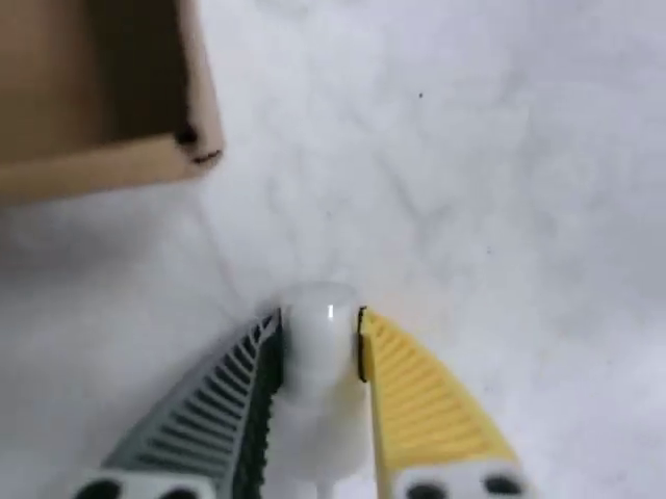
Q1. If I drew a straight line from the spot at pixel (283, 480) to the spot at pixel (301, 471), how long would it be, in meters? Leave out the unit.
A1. 0.006

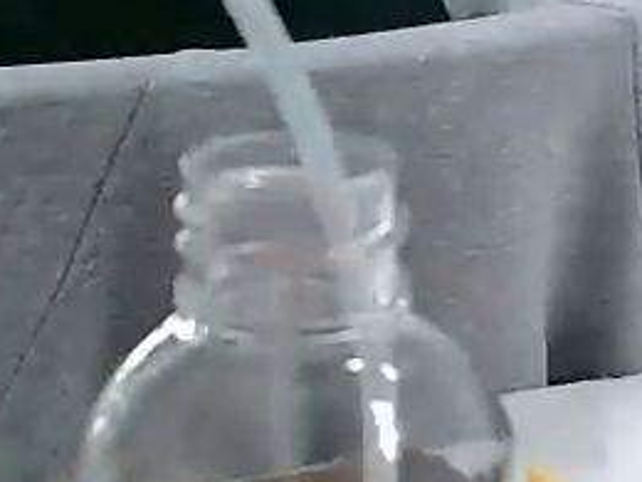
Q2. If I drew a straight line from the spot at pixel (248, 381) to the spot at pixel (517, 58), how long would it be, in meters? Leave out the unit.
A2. 0.451

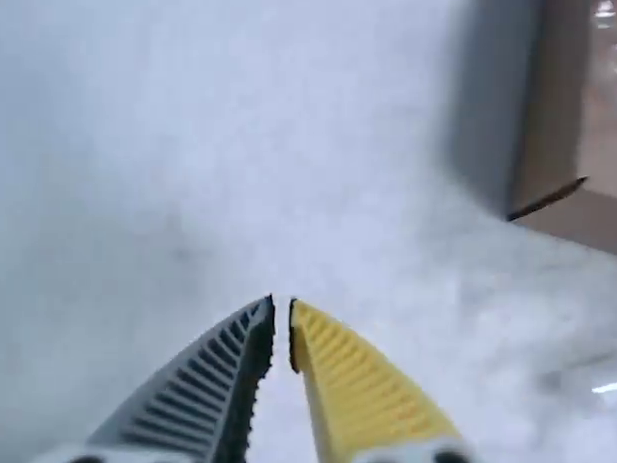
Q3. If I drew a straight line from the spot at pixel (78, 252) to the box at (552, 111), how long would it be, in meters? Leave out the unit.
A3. 0.201

